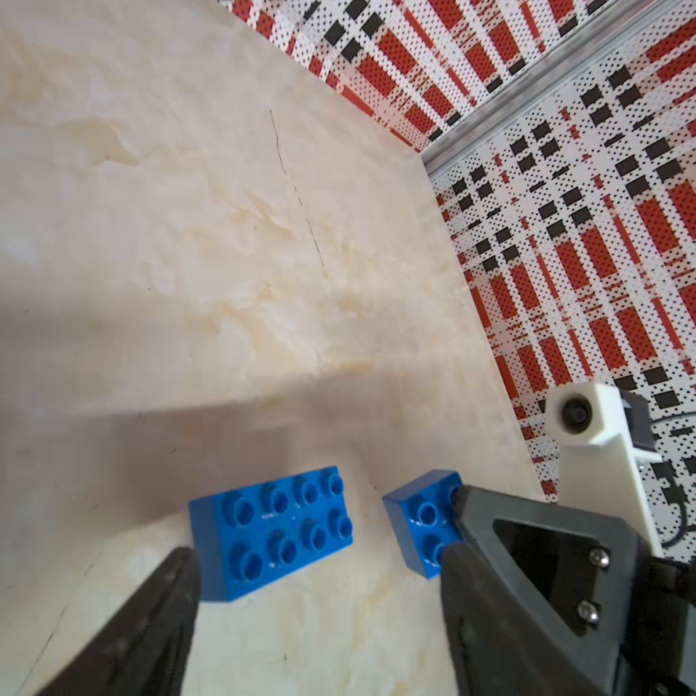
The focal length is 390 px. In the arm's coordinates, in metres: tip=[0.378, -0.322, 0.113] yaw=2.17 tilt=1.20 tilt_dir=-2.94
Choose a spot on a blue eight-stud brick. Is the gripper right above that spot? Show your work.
Blue eight-stud brick: pixel (274, 530)
Where the gripper would land: (207, 575)
Gap right in the picture ≈ 0.023 m
Gap up in the picture ≈ 0.014 m
Picture right, in the arm's axes = (cos(yaw), sin(yaw)) = (cos(2.17), sin(2.17)) = (-0.564, 0.826)
Picture up, in the arm's axes = (-sin(yaw), cos(yaw)) = (-0.826, -0.564)
Move = gap right · picture right + gap up · picture up = 0.023 · (-0.564, 0.826) + 0.014 · (-0.826, -0.564) = (-0.025, 0.011) m
Target = tip + move = (0.378, -0.322) + (-0.025, 0.011) = (0.353, -0.311) m
Length of the move = √((-0.025)² + 0.011²) = 0.027 m
Lined up (within 0.02 m)? 0.027 ≥ 0.02, so no
